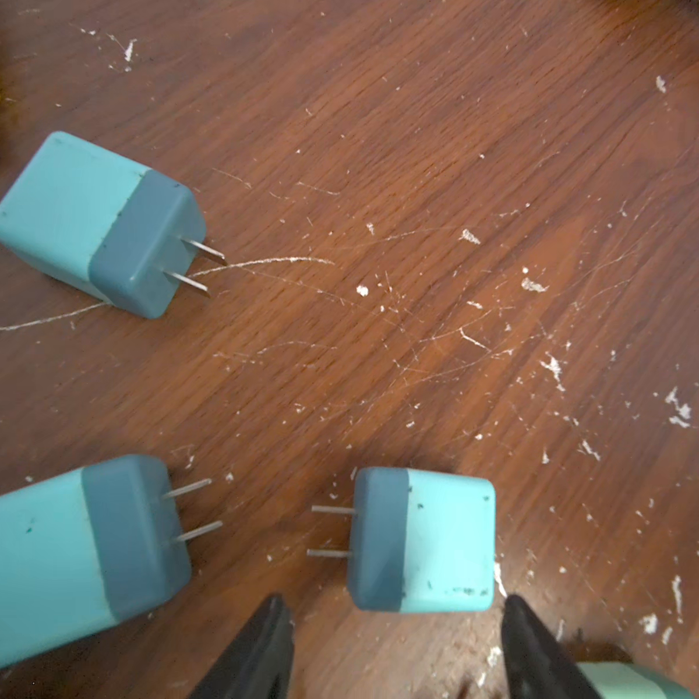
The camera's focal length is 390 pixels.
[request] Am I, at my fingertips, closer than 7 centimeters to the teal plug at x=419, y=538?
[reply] Yes
